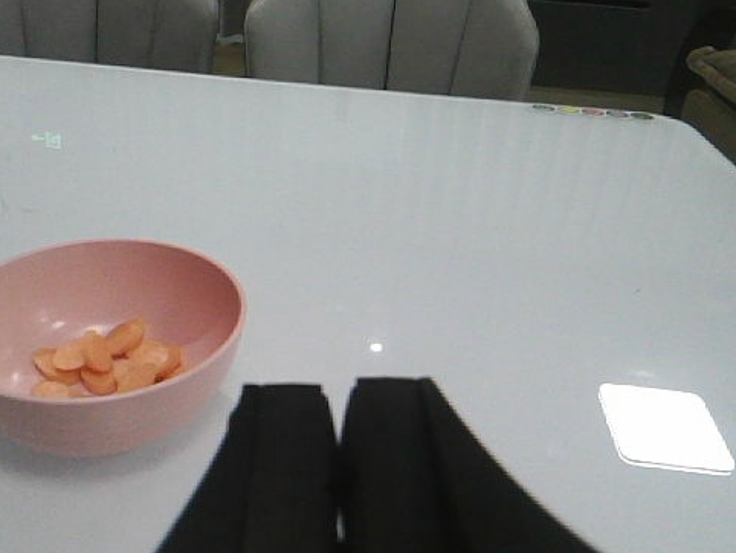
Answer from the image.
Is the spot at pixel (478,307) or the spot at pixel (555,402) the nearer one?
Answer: The spot at pixel (555,402).
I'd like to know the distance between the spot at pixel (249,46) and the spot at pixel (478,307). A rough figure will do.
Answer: Roughly 34 inches.
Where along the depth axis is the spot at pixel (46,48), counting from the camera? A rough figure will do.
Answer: Roughly 51 inches.
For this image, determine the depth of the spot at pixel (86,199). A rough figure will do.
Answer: Roughly 23 inches.
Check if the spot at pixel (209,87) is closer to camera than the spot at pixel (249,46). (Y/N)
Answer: Y.
